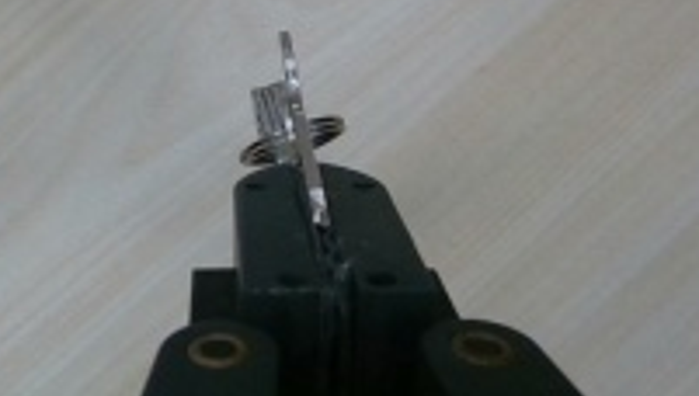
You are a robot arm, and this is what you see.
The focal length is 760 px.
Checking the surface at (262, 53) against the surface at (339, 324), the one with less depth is the surface at (339, 324).
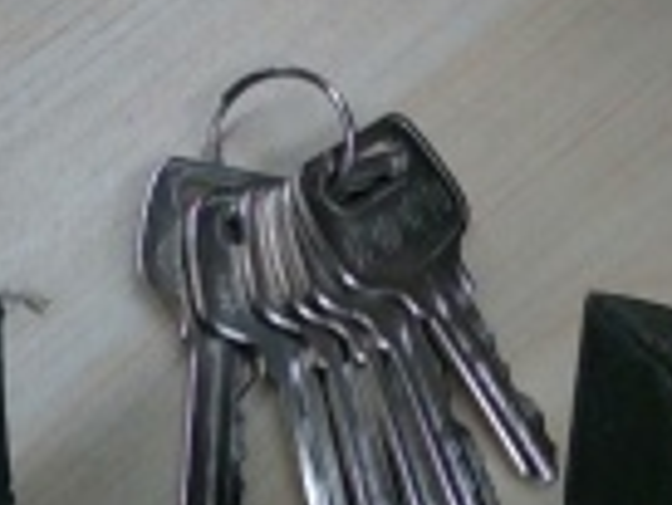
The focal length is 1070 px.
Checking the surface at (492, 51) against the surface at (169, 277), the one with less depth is the surface at (169, 277).
